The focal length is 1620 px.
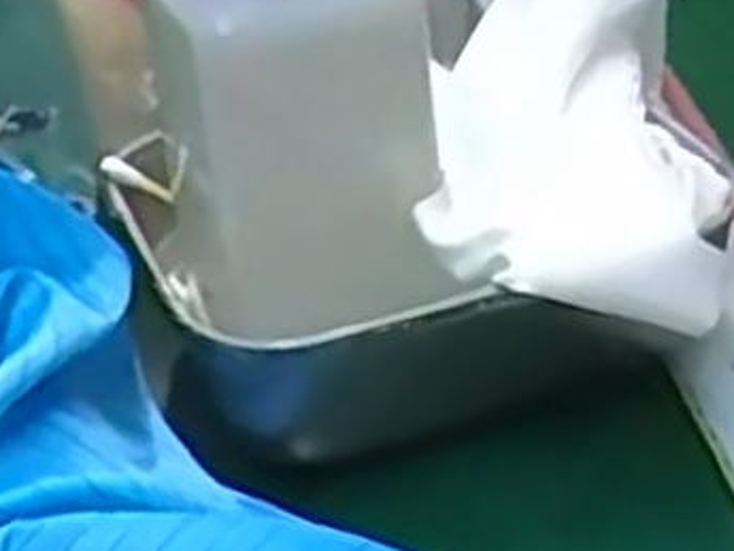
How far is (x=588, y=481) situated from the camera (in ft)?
1.180

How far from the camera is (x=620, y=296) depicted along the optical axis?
34.2cm

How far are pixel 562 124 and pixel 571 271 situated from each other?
6.0 cm

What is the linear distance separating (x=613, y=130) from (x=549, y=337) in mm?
51

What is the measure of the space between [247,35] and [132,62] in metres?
0.108

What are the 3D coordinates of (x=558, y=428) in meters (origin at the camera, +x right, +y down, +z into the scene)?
(0.044, 0.035, 0.372)

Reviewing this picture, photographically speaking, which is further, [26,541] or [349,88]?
[349,88]

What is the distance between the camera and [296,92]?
341mm

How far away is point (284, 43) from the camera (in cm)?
33.5

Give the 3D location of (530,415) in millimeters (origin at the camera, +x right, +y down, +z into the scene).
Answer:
(38, 33, 376)

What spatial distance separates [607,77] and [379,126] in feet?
0.255

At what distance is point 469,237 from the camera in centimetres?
35.2

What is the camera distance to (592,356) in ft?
1.233

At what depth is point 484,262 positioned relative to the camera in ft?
1.135

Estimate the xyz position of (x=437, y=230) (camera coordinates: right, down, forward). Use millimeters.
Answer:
(15, -10, 354)

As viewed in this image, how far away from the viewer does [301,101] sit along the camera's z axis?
1.120 ft

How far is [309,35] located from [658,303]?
0.092 meters

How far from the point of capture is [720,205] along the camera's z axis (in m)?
0.357

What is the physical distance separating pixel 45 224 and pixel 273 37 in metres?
0.070

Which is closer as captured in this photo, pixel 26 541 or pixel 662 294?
pixel 26 541
